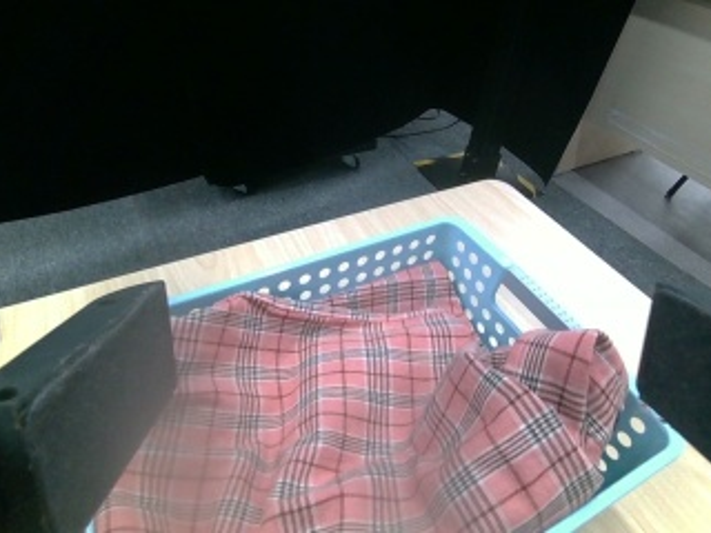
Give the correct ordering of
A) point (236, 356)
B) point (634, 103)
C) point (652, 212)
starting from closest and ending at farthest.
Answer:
point (236, 356)
point (634, 103)
point (652, 212)

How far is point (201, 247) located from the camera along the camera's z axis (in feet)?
4.636

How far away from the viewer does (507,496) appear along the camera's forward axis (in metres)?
0.207

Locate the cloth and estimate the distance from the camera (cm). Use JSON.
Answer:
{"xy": [358, 409], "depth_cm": 28.7}

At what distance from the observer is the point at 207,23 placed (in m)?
1.116

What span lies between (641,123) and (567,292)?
4.537 feet

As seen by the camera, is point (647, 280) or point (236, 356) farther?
point (647, 280)

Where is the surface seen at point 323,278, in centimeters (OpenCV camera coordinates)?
(-2.3, 0.9, 34.5)

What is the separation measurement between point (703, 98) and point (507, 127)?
20.86 inches

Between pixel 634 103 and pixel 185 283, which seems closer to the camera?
pixel 185 283

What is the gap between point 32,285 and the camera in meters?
1.282

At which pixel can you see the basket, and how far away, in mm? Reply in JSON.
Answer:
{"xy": [381, 260], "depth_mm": 364}

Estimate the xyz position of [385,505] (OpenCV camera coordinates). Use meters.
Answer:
(0.015, 0.116, 0.234)

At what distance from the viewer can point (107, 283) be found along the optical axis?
16.36 inches

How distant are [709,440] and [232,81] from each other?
1.324m

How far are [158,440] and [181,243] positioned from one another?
1247mm

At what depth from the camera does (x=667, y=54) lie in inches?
54.04

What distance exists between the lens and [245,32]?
3.851 ft

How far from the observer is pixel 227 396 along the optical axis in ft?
0.940
